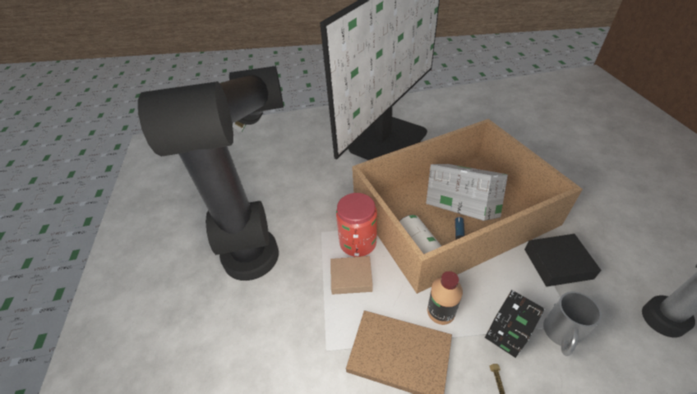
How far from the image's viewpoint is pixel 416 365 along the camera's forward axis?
645 millimetres

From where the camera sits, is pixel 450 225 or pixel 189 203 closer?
pixel 450 225

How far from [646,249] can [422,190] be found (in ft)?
1.663

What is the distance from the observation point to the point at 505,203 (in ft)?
3.024

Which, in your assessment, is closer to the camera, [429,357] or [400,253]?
[429,357]

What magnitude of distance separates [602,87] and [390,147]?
0.810 metres

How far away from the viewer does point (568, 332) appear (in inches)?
25.27

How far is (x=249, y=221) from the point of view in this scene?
731mm

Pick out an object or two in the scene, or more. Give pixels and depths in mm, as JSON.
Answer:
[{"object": "box", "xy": [561, 260], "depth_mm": 760}, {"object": "monitor", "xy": [376, 71], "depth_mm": 893}, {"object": "jar", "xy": [357, 224], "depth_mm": 755}]

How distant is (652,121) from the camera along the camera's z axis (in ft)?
3.698

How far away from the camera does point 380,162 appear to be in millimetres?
889

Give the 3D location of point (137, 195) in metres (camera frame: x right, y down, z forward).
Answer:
(-0.583, -0.003, 1.019)

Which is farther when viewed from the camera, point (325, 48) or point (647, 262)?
point (647, 262)

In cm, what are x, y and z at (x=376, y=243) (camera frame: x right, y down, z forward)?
(6.3, 10.6, 84.2)

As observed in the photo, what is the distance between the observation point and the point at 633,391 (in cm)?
62.2

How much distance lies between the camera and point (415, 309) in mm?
740

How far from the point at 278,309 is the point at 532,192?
2.165 feet

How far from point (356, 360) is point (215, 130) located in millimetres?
456
